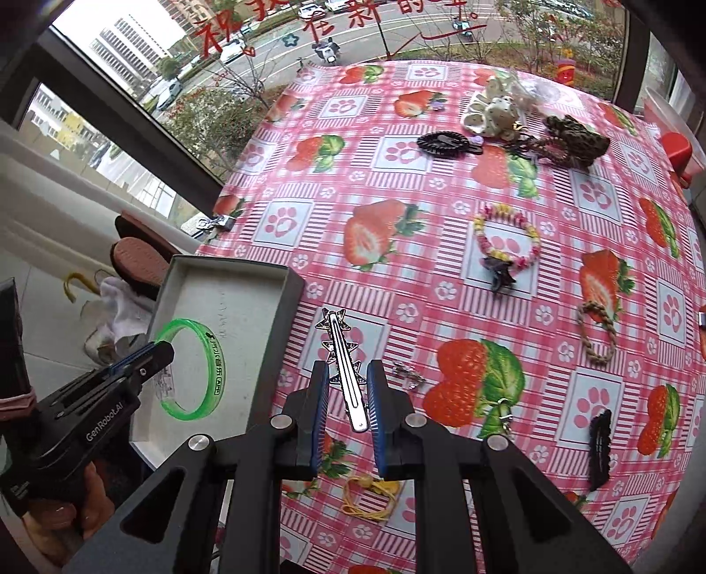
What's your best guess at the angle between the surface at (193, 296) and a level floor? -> ~2°
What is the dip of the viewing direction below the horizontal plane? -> ~64°
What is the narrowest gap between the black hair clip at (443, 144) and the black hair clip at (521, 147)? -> ~0.031 m
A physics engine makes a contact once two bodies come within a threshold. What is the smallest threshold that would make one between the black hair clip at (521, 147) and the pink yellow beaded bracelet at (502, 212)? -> ~0.085 m
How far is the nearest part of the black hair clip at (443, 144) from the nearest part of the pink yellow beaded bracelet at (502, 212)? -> ~0.082 m
